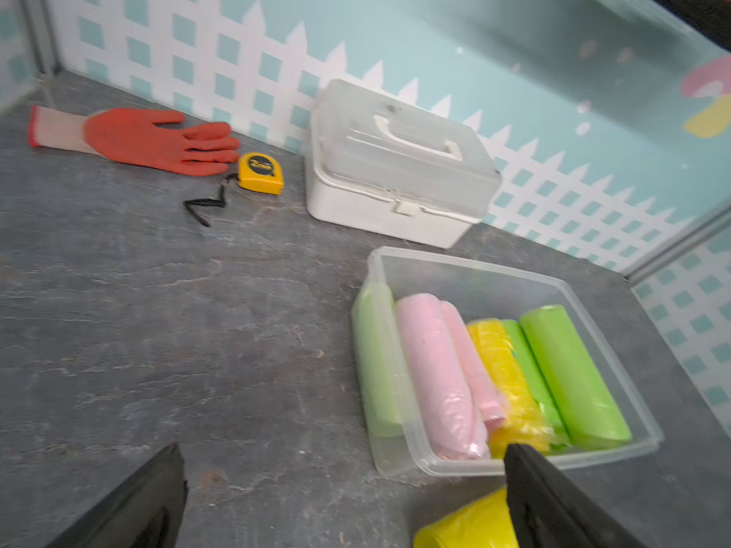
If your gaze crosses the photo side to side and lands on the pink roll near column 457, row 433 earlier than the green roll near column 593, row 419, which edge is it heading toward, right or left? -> right
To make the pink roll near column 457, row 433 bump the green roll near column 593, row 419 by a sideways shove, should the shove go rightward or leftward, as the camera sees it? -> rightward
